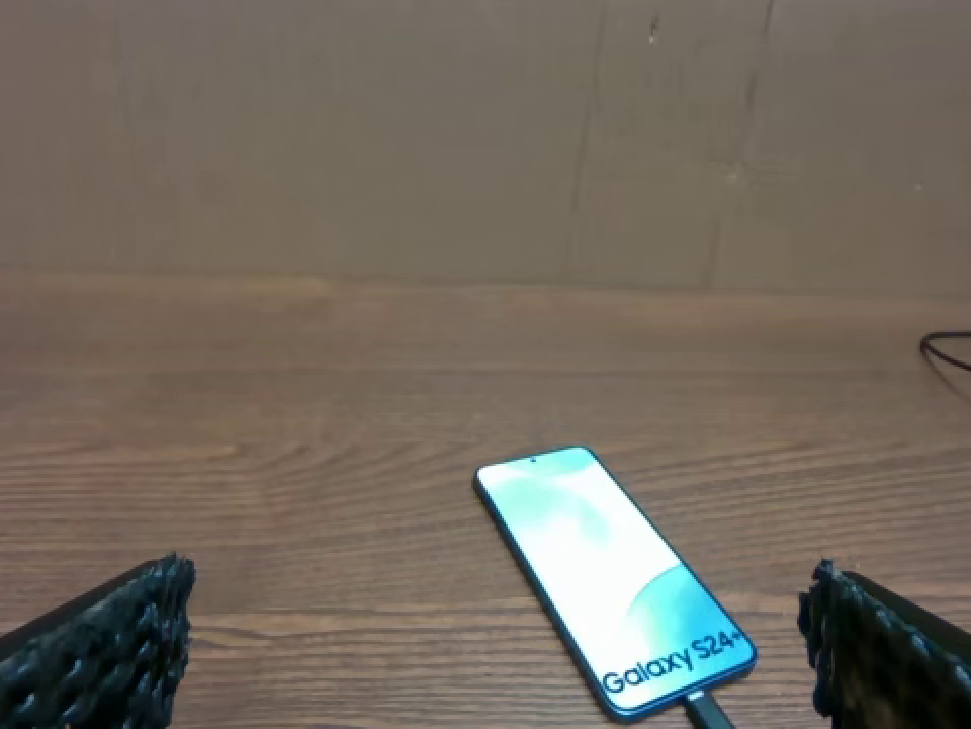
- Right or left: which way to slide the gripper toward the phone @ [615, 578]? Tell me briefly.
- Right.
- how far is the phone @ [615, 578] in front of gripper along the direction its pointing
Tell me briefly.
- 164 millimetres more.
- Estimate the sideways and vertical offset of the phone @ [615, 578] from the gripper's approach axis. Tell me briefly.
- Move 52 millimetres to the right and 154 millimetres down.
